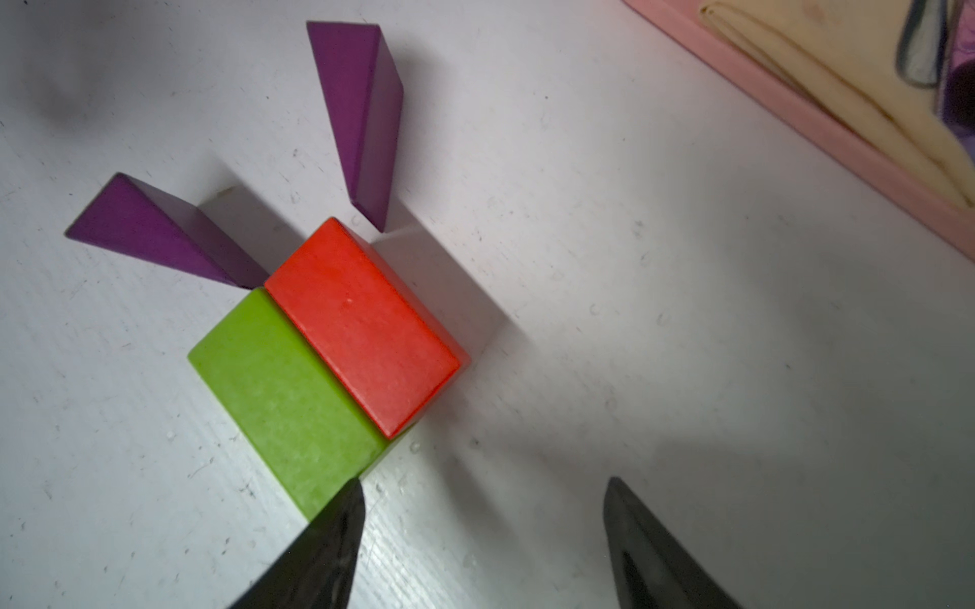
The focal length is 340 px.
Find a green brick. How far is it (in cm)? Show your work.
Position in the image: (302, 421)
Edge pixels: (245, 434), (327, 368)
Size in pixels = √((327 − 245)² + (434 − 368)²) = 105 px
Physical size ≈ 2.9 cm
Depth = focal length × physical size ÷ size in pixels = 340 × 2.9 ÷ 105 = 9.4 cm
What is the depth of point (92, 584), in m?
0.123
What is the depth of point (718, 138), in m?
0.133
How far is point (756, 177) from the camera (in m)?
0.130
